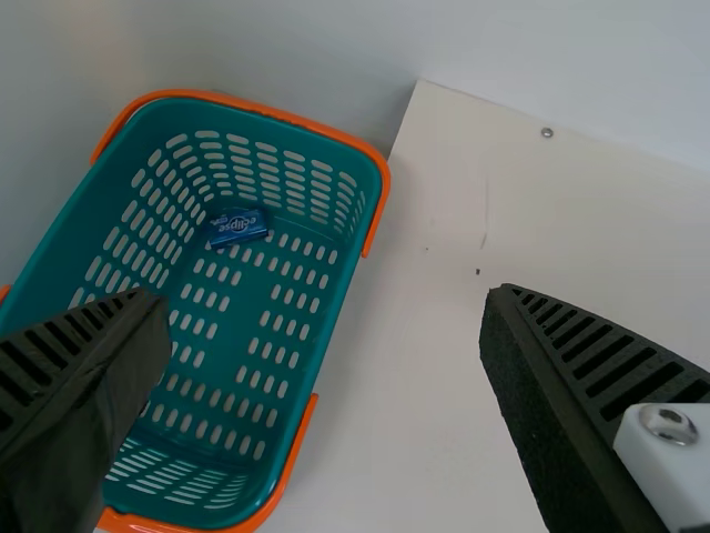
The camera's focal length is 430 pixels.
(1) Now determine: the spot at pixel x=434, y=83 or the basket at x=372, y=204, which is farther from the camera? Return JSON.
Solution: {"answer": "spot at pixel x=434, y=83"}
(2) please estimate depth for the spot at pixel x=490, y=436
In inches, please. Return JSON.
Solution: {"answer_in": 15.4}
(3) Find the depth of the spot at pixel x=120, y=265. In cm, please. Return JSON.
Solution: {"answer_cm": 45.9}
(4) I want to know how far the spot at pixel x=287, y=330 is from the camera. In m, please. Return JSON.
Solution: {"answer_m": 0.560}
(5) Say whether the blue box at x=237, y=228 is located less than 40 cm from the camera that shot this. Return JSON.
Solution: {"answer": false}
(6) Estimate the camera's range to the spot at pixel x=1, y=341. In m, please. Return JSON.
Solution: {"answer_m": 0.085}
